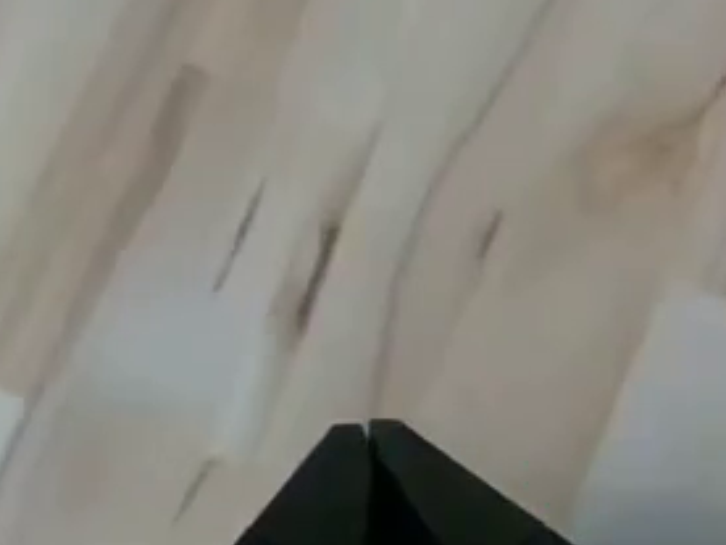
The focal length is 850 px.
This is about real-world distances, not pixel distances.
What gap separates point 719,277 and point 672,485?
5.1cm

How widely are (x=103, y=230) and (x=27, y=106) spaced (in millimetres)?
35

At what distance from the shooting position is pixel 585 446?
206 mm

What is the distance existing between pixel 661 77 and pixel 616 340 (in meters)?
0.065

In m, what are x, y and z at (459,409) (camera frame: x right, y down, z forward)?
(0.022, 0.033, 0.204)

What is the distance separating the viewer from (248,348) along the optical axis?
199 mm

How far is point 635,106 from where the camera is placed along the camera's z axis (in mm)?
215

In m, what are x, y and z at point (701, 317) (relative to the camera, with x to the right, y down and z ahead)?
(0.080, 0.011, 0.212)

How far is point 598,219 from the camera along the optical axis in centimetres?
21.1

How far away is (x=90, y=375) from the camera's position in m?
0.195

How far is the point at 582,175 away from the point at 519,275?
0.094 feet

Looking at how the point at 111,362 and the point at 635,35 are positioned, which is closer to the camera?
the point at 111,362

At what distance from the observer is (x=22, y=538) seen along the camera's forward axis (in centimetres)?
19.0

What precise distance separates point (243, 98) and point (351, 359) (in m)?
0.067

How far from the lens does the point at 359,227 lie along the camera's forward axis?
20.5 cm

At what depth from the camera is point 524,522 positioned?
76mm

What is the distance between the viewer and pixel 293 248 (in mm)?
203

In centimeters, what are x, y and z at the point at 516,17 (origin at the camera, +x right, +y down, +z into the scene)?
(3.6, -6.2, 21.3)

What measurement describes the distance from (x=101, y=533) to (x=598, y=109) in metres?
0.156
